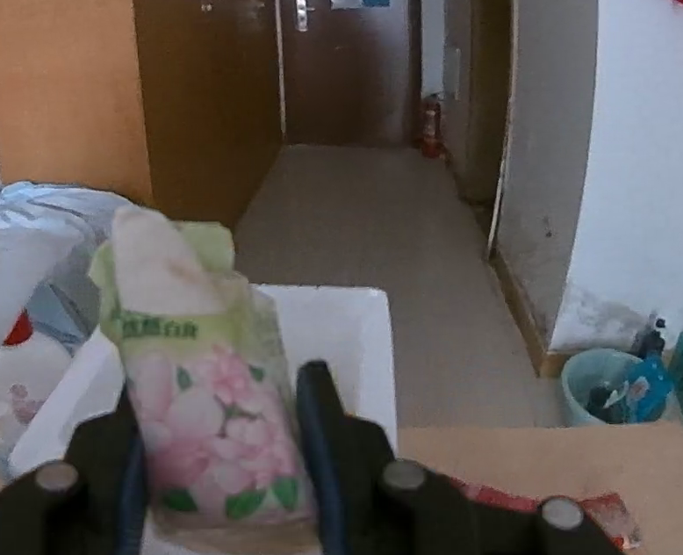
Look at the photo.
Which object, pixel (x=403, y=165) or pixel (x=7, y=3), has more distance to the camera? Pixel (x=403, y=165).
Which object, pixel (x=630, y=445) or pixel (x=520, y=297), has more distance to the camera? Pixel (x=520, y=297).
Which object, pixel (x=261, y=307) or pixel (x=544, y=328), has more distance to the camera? Pixel (x=544, y=328).
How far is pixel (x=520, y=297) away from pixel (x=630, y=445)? Approximately 1.53 metres.
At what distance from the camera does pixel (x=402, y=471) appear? Approximately 0.08 metres.
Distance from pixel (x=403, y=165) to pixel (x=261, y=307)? Approximately 3.55 metres.
